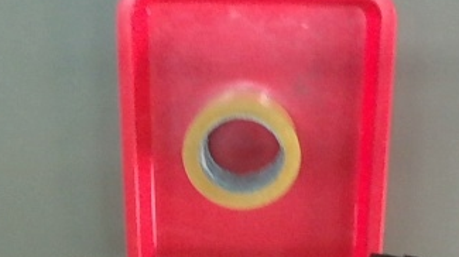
Between the tape near (229, 189) and the red tray near (257, 79), which is wider in real life? -> the red tray
Assuming the red tray near (257, 79) stays put, should the tape near (229, 189) be carried down or up in the picture to reach it? -> up
